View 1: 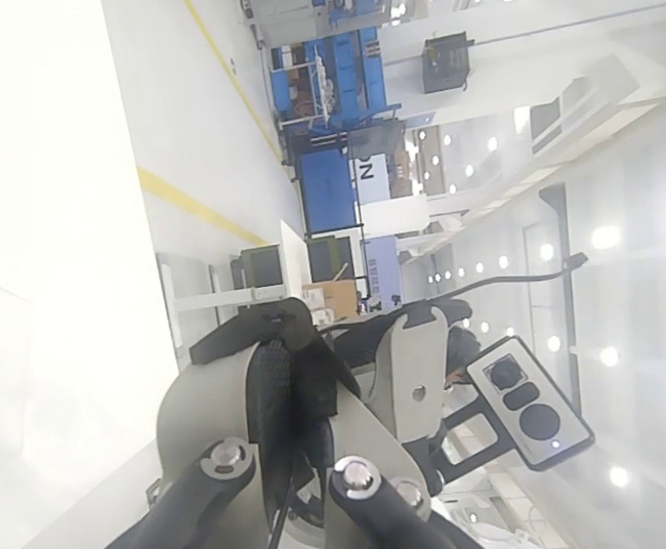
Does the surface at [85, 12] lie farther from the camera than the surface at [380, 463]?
Yes

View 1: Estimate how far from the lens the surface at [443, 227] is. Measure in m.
It's 7.08 m away.

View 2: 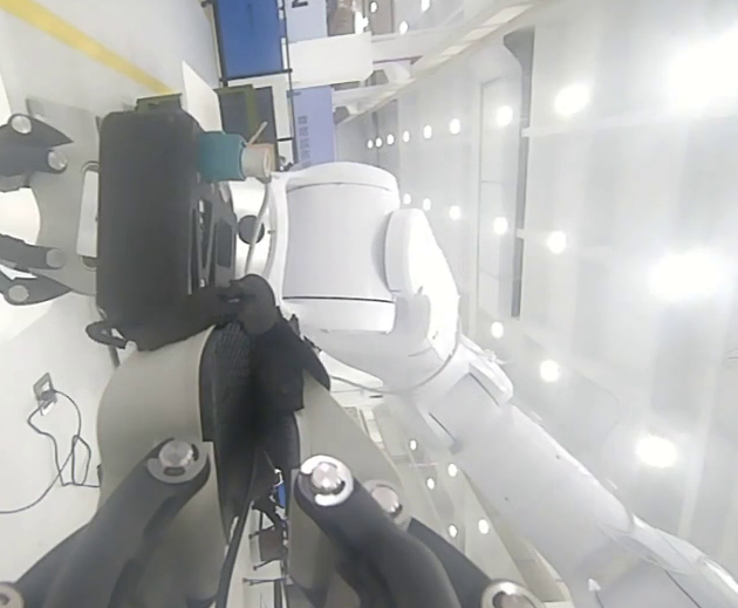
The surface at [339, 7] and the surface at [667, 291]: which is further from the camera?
My answer is the surface at [339, 7].

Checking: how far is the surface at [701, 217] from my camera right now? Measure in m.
4.94 m.

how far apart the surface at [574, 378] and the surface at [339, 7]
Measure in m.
My estimate is 4.77 m.

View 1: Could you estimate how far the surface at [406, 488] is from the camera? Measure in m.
It's roughly 0.09 m from the lens.

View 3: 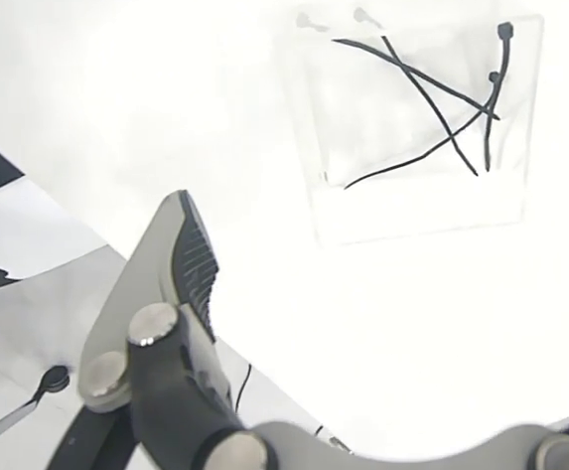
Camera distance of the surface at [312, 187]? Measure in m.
Around 0.24 m.

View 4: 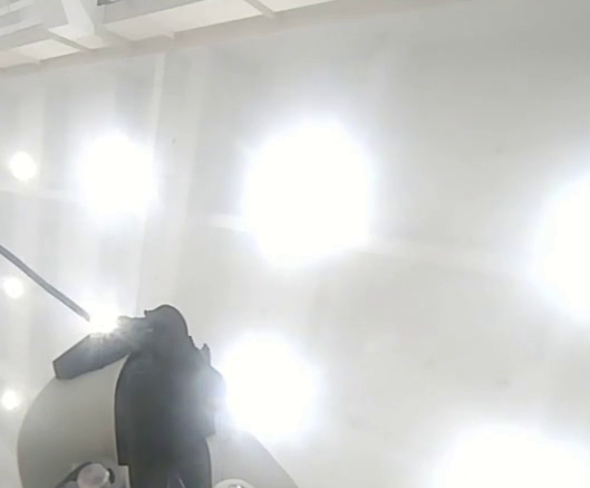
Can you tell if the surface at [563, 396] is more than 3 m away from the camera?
Yes

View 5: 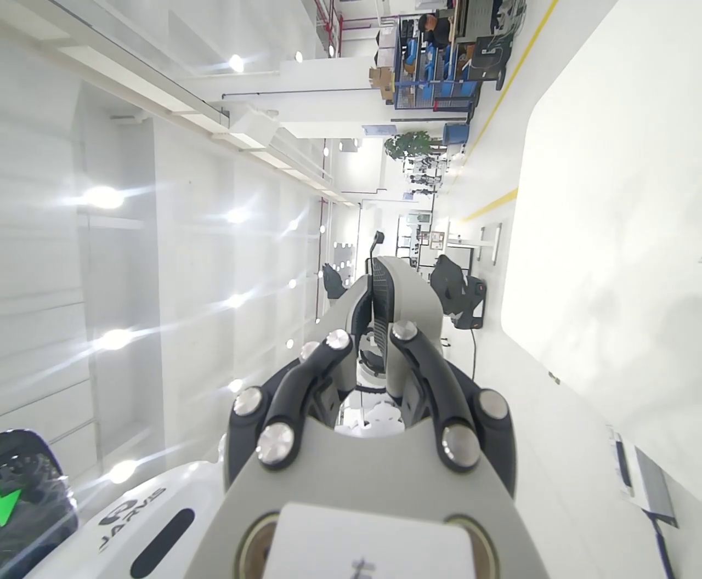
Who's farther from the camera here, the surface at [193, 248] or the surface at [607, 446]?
My answer is the surface at [193, 248].

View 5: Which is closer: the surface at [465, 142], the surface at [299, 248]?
I'd say the surface at [465, 142].

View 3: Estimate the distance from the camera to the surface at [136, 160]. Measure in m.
The depth is 0.24 m.

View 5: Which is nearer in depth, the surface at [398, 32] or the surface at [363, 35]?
Pretty sure it's the surface at [398, 32].

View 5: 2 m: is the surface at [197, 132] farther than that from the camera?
Yes

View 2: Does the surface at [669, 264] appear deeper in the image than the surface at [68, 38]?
Yes

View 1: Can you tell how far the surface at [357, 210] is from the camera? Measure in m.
Approximately 6.41 m.

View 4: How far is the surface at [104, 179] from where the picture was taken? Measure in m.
5.40 m, roughly.

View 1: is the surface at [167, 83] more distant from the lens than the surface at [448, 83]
No

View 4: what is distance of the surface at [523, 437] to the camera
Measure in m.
I'd say 4.23 m.

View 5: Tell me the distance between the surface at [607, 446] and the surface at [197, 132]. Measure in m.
roughly 6.31 m

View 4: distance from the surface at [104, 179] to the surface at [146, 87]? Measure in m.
Looks like 0.99 m.

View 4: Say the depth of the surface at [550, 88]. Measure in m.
Looks like 4.52 m.

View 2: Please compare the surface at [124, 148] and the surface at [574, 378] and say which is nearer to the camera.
Looks like the surface at [124, 148].

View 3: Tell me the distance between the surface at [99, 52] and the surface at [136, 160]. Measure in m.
Just about 0.05 m.

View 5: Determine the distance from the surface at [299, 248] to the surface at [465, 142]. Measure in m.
About 4.98 m apart.

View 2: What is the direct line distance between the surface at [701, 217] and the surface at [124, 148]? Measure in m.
I get 5.49 m.

